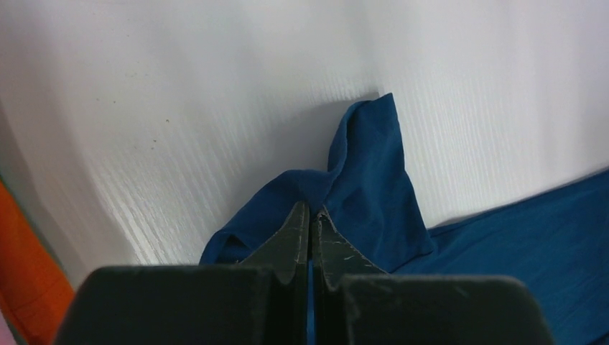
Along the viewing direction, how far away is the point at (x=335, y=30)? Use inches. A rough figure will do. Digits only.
8
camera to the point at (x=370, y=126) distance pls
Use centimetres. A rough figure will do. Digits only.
21
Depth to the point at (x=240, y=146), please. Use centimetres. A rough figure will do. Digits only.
19
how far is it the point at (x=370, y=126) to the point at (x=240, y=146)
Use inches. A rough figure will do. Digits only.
3
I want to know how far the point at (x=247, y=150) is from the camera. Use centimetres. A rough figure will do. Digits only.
20
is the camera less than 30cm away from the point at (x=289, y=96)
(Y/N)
Y
